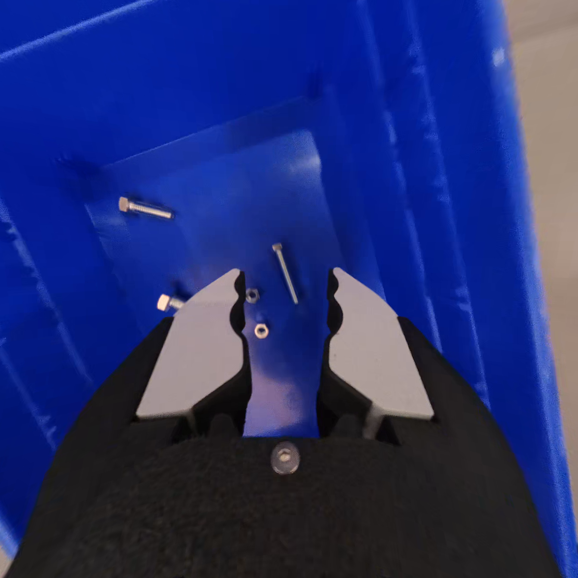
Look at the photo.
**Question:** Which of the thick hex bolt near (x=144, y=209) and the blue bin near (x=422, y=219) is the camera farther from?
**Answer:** The thick hex bolt.

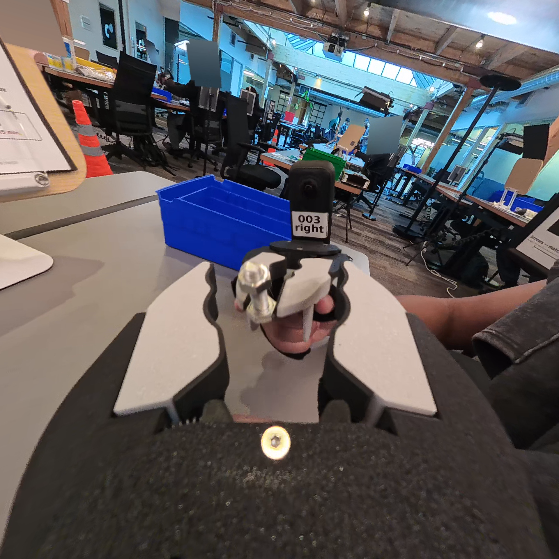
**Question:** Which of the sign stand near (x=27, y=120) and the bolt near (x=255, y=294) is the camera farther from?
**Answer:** The sign stand.

